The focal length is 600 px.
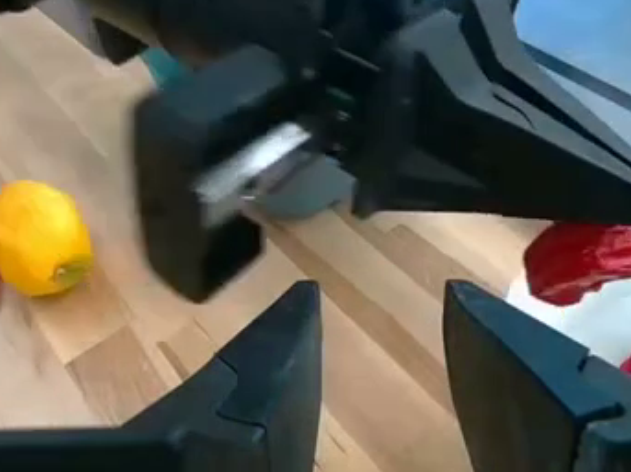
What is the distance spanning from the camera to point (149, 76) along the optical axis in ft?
1.613

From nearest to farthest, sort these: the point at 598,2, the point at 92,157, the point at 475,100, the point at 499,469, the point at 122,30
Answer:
1. the point at 499,469
2. the point at 475,100
3. the point at 122,30
4. the point at 92,157
5. the point at 598,2

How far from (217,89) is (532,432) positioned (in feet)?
0.273

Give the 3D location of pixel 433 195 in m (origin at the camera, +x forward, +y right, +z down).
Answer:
(0.171, 0.034, -0.012)

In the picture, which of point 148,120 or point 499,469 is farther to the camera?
point 148,120

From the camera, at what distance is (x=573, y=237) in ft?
0.539

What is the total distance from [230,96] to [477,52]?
84 millimetres

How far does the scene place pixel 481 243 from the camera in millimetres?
362

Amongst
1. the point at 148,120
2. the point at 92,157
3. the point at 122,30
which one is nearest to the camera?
the point at 148,120

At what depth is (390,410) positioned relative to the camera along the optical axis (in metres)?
0.298

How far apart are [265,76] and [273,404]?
0.079 metres

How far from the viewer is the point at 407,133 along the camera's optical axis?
0.156m

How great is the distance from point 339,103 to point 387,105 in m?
0.014

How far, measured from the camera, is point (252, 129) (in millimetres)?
120

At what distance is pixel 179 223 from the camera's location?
4.61 inches

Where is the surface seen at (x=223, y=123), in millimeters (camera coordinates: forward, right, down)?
(112, -17, -21)

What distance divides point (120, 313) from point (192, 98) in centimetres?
25.6

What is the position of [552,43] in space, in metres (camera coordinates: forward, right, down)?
(1.997, 0.818, -0.666)

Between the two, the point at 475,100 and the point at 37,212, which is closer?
the point at 475,100

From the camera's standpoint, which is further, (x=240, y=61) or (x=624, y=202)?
(x=624, y=202)

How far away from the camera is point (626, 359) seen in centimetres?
29.5

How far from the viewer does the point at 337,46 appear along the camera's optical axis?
0.149 meters

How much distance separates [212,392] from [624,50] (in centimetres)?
225.7
